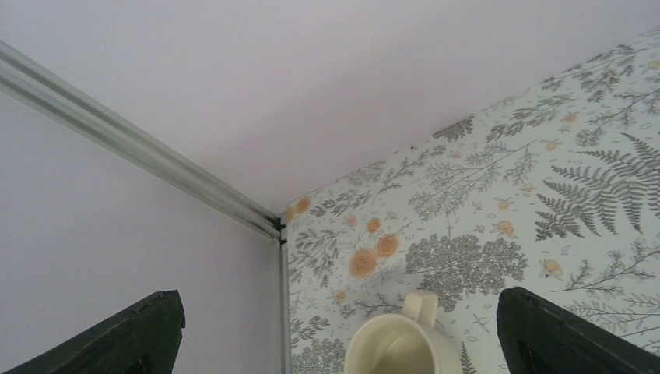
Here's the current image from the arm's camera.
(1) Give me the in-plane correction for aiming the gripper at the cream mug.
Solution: 2.7 inches right / 9.4 inches down
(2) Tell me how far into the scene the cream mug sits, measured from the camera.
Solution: 14.3 inches
